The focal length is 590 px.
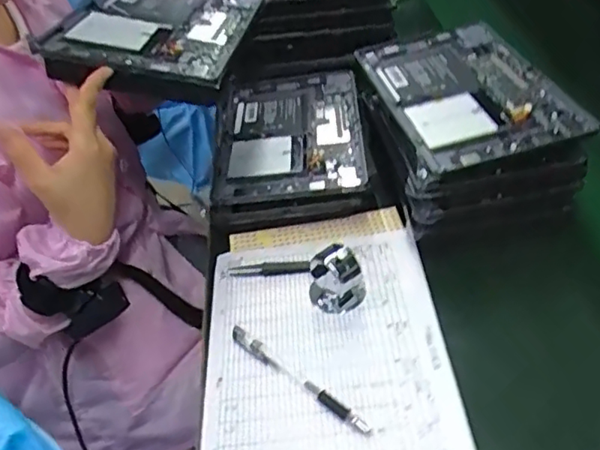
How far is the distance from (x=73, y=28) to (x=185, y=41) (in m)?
0.112

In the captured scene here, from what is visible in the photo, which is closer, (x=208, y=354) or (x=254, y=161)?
(x=208, y=354)

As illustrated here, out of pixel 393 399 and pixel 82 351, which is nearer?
pixel 393 399

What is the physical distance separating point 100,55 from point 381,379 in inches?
15.40

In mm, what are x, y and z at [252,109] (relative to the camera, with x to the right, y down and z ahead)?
(-60, -147, 748)

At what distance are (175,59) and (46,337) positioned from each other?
0.991ft

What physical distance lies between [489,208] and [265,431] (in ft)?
0.979

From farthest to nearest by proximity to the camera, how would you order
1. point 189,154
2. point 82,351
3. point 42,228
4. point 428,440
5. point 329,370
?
point 189,154 → point 82,351 → point 42,228 → point 329,370 → point 428,440

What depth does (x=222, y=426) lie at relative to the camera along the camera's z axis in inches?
18.97

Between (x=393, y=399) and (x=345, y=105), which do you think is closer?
(x=393, y=399)

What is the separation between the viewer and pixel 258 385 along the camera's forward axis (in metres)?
0.512

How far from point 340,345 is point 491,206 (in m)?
0.202

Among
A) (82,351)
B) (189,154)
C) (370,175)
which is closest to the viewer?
(370,175)

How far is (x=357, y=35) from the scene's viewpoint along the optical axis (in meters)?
0.925

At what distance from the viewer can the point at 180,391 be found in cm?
73.5

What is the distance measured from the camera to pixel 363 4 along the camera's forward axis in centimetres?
87.9

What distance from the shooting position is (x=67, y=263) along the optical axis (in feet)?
1.771

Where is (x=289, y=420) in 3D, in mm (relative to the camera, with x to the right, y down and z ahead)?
(-9, 160, 484)

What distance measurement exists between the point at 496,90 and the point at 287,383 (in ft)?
1.214

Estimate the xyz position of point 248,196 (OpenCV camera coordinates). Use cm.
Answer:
(-5.4, -3.1, 62.6)

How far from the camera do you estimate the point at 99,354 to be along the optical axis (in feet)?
2.337

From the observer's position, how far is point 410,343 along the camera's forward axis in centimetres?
52.4

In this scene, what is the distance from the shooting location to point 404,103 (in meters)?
0.626
